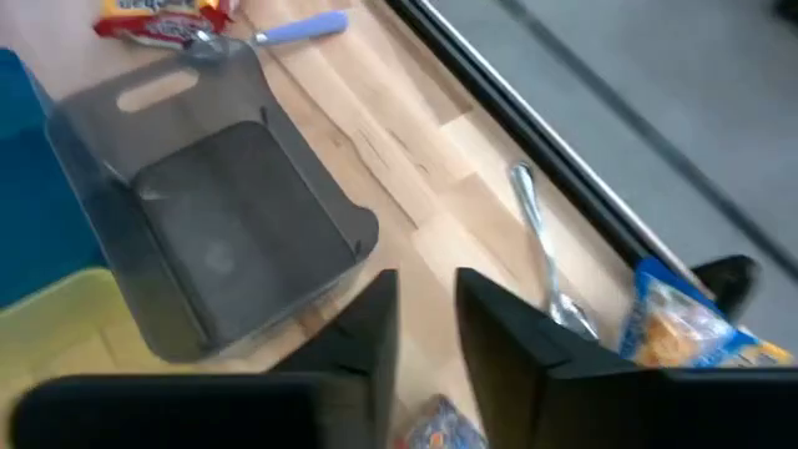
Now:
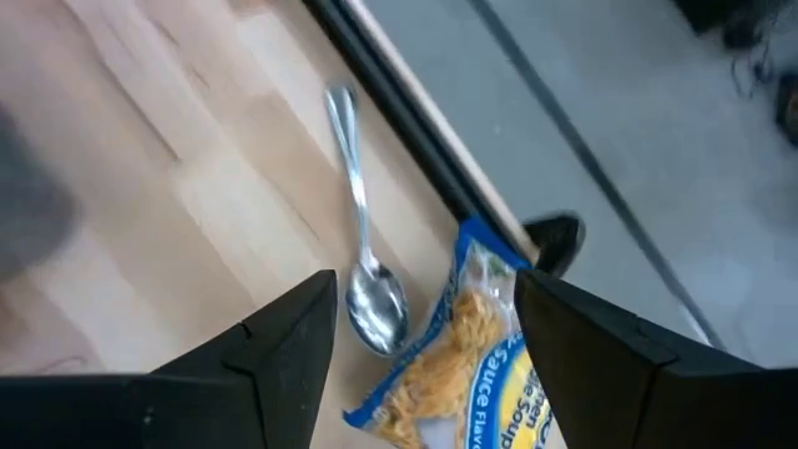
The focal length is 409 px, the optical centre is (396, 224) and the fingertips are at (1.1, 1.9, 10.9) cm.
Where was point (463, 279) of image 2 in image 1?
[648, 308]
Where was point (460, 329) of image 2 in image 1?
[657, 347]
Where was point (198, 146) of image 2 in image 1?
[427, 216]
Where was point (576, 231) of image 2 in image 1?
[751, 270]
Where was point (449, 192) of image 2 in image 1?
[620, 242]
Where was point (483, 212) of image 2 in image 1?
[655, 256]
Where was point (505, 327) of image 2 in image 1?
[698, 345]
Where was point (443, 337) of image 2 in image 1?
[640, 355]
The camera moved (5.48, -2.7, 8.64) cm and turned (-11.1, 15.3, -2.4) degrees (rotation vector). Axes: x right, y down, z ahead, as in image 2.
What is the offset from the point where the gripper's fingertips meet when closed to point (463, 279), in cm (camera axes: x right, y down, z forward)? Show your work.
Match in image 1: (648, 308)
Lens distortion: small
Without the rotation = (648, 308) rotated by (11.1, -15.3, 2.4) degrees = (511, 229)
Shift in y = 229 − 279 = -50 px
Pixels from centre = 229 − 224 = 5 px
Depth = (focal length × move down − pixels from centre × move ahead) ÷ shift = (409 × (-2.7) − 5 × 8.64) ÷ (-50) = (-1104.3 − 43.2) ÷ (-50) = -1147.5 ÷ (-50) = 22.9 cm
Right of the camera = (x − centre x) × depth ÷ focal length = (463 − 396) × 22.9 ÷ 409 = 3.8 cm
Down from the camera = (y − centre y) × depth ÷ focal length = (279 − 224) × 22.9 ÷ 409 = 3.1 cm
From the fingertips = (right, down, depth) − fingertips = (3.8, 3.1, 22.9) − (1.1, 1.9, 10.9) = (2.7, 1.2, 12.0) cm
Between the fingers? no
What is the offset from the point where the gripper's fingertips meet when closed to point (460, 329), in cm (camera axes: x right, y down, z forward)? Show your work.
Match in image 1: (657, 347)
Lens distortion: small
Without the rotation = (657, 347) rotated by (11.1, -15.3, 2.4) degrees = (514, 262)
Shift in y = 262 − 329 = -67 px
Pixels from centre = 262 − 224 = 38 px
Depth = (focal length × move down − pixels from centre × move ahead) ÷ shift = (409 × (-2.7) − 38 × 8.64) ÷ (-67) = (-1104.3 − 328.32) ÷ (-67) = -1432.62 ÷ (-67) = 21.4 cm
Right of the camera = (x − centre x) × depth ÷ focal length = (460 − 396) × 21.4 ÷ 409 = 3.3 cm
Down from the camera = (y − centre y) × depth ÷ focal length = (329 − 224) × 21.4 ÷ 409 = 5.5 cm
From the fingertips = (right, down, depth) − fingertips = (3.3, 5.5, 21.4) − (1.1, 1.9, 10.9) = (2.2, 3.6, 10.5) cm
Between the fingers? no
